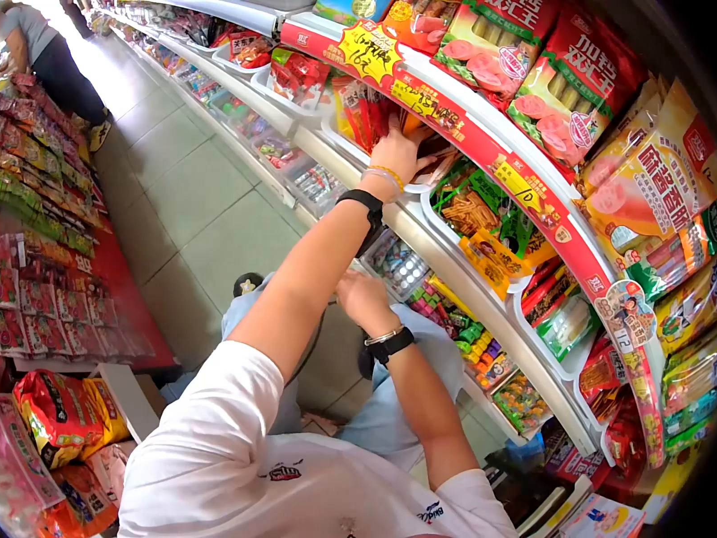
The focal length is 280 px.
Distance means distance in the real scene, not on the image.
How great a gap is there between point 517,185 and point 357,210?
7.72 inches

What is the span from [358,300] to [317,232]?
0.423 feet

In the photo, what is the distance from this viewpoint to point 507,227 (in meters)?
0.419

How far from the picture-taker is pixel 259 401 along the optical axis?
19.3 centimetres

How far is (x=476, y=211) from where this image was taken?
0.426 m

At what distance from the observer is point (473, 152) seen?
267mm

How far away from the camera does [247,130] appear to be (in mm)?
756

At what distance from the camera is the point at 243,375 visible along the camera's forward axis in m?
0.194

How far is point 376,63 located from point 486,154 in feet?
0.550

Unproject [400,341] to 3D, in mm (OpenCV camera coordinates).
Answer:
(59, 99, 369)

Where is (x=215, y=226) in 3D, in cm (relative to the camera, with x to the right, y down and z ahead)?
(-56.4, -16.7, 97.7)

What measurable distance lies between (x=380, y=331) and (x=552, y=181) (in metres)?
0.289

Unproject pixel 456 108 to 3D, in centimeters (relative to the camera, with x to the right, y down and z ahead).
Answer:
(11.1, -17.0, 24.7)

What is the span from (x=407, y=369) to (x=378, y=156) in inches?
12.63

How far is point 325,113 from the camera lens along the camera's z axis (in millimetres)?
480

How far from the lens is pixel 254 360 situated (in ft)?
0.679

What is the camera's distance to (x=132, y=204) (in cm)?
87.5

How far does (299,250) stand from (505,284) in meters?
0.306
